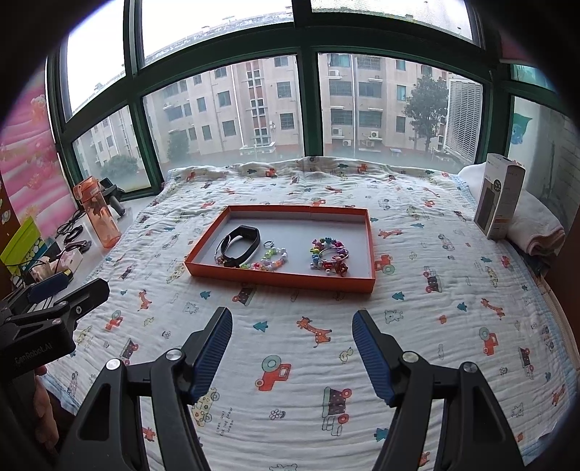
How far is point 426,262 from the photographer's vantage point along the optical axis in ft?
1.083

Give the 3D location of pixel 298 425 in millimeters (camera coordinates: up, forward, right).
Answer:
(-174, 173, 7)

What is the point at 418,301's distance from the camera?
0.274 meters

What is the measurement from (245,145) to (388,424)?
0.759m

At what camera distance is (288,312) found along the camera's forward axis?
11.37 inches

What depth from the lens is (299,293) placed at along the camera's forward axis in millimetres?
314

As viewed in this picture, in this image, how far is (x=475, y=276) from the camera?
28.6cm

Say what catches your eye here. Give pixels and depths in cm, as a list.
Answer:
- orange tray (286, 276): 30.7 cm

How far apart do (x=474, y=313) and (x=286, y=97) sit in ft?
2.247

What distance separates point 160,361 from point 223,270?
26.9 centimetres

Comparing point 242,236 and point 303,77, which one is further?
point 303,77

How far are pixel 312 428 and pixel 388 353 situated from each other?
0.166 meters

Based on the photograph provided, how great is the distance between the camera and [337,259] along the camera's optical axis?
1.134 feet

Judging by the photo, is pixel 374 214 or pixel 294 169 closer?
pixel 374 214

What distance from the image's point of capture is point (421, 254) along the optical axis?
34.7cm

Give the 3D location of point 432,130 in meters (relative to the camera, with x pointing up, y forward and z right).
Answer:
(0.383, 0.528, 0.450)

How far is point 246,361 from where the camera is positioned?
0.777 ft

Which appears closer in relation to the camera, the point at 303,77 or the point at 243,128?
the point at 303,77
